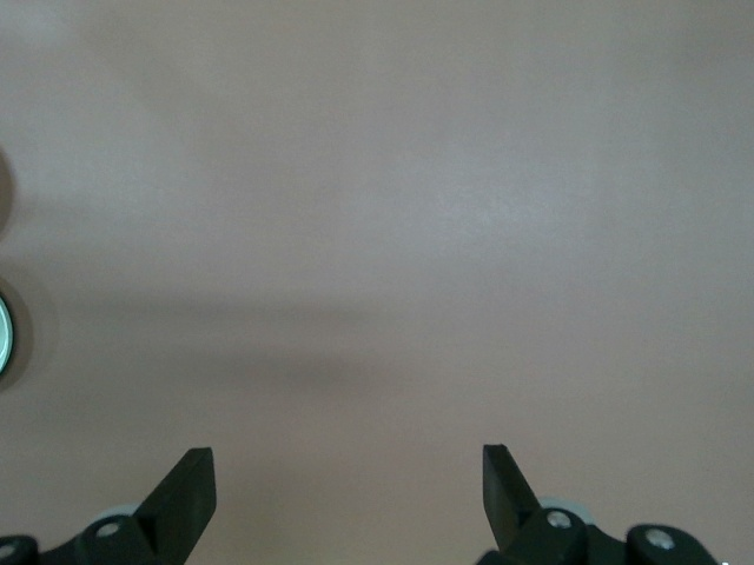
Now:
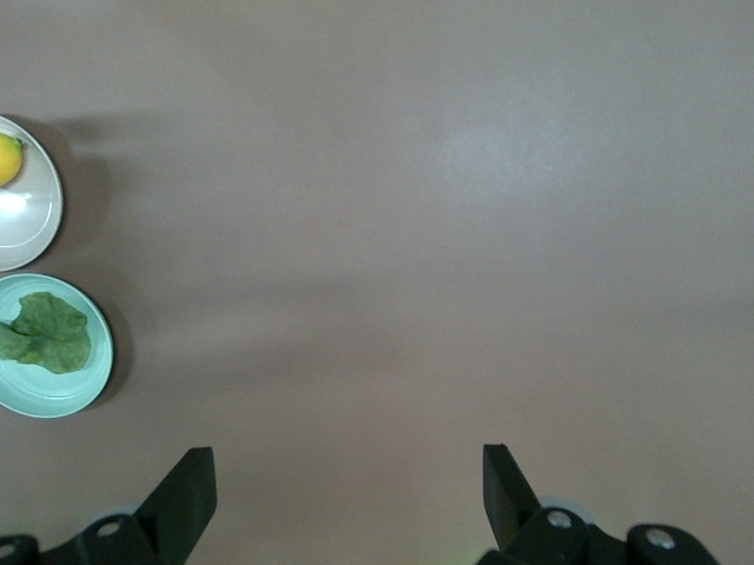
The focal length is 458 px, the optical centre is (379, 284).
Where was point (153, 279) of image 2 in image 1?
[62, 282]
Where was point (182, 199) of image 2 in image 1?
[98, 213]
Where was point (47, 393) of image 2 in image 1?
out of view
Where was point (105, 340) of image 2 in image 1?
[5, 334]
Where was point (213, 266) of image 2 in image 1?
[118, 278]
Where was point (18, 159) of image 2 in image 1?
out of view
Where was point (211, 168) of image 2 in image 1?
[128, 190]
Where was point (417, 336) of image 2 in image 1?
[295, 368]
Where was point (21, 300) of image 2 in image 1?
out of view
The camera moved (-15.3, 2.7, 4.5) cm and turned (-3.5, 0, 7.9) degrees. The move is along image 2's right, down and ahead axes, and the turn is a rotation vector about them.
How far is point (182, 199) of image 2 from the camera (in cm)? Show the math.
Same point in image 1: (98, 213)
Lens distortion: small
Corrected for the turn = (98, 213) rotated by (3.5, 0, -7.9) degrees = (86, 224)
Shift in x = 86 − 182 = -96 px
Pixels from centre = 86 − 379 = -293 px
Depth = (focal length × move right − pixels from centre × move ahead) ÷ shift = (458 × (-15.3) − (-293) × 4.5) ÷ (-96) = (-7007.4 − (-1318.5)) ÷ (-96) = -5688.9 ÷ (-96) = 59.3 cm
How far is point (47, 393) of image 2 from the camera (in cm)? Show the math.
Same point in image 1: out of view, so can't triangulate
Estimated depth ≈ 61.8 cm
